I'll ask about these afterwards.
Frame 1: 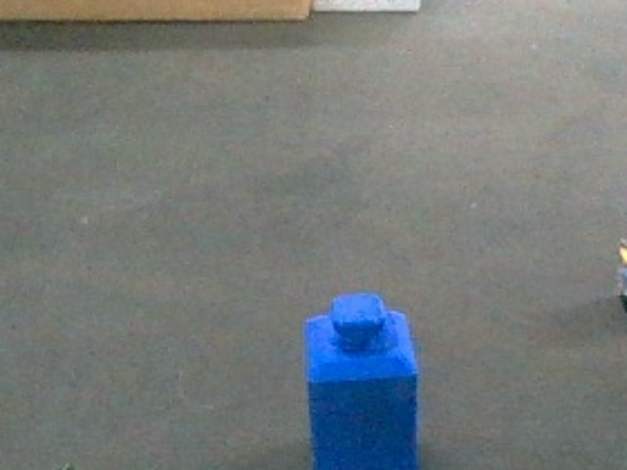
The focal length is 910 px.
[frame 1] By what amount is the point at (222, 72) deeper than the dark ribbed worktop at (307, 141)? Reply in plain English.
Along the optical axis, the point at (222, 72) is offset behind the dark ribbed worktop at (307, 141) by 7.0 in.

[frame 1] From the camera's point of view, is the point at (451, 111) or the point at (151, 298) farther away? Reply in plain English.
Out of the point at (151, 298) and the point at (451, 111), the one further from the camera is the point at (451, 111).

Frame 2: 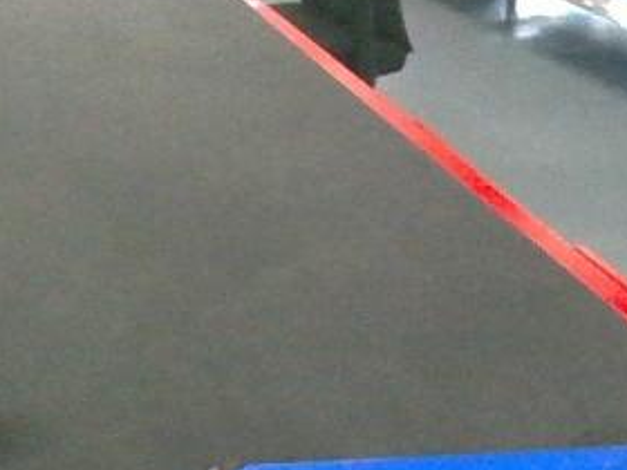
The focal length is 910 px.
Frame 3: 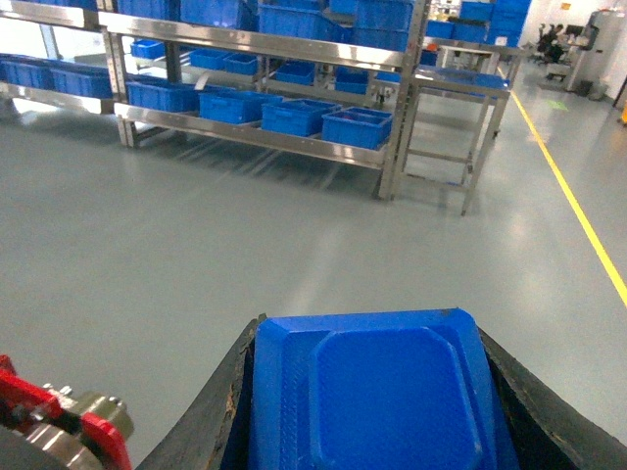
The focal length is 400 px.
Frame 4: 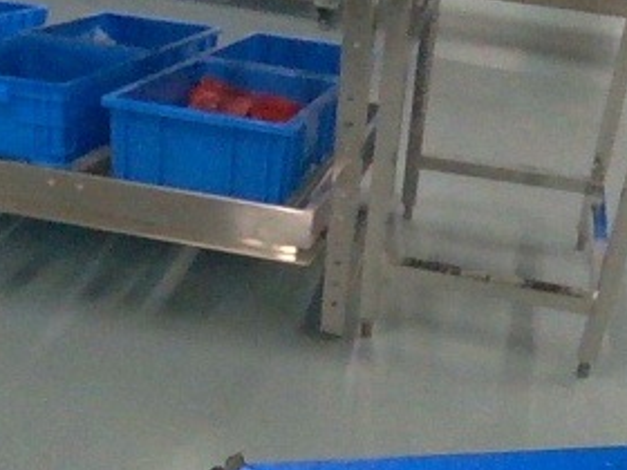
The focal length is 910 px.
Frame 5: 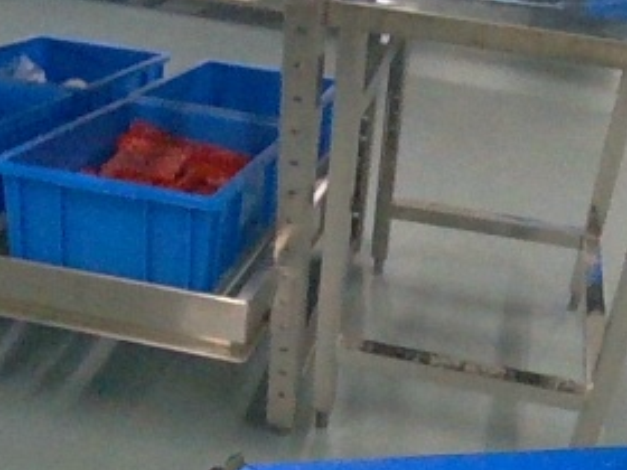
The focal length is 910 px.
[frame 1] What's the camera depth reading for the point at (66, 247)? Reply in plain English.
The z-distance from the camera to the point at (66, 247) is 24.9 in.

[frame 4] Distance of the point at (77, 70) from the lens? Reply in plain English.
The camera sees the point at (77, 70) at a depth of 84.5 in.

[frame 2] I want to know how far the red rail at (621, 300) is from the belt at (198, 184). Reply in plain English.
Measured in 3D, the distance from the red rail at (621, 300) to the belt at (198, 184) is 13.8 in.

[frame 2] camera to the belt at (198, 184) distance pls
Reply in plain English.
Measured from the camera, the belt at (198, 184) is 29.9 in away.

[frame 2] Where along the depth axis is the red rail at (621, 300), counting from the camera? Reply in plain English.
The red rail at (621, 300) lies at roughly 25.1 in from the camera.

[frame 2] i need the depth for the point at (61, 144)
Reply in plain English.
The z-distance from the camera to the point at (61, 144) is 31.9 in.

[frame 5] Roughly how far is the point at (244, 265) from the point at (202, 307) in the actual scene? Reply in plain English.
In the real scene, the point at (244, 265) and the point at (202, 307) are separated by 5.0 in, point to point.

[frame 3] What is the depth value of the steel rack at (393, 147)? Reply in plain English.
The distance between the lens and the steel rack at (393, 147) is 95.8 in.

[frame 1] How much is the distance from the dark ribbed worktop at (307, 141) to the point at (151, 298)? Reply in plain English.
From the dark ribbed worktop at (307, 141) to the point at (151, 298) it is 10.8 in.

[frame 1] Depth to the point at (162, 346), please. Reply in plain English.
The point at (162, 346) lies at roughly 20.4 in from the camera.

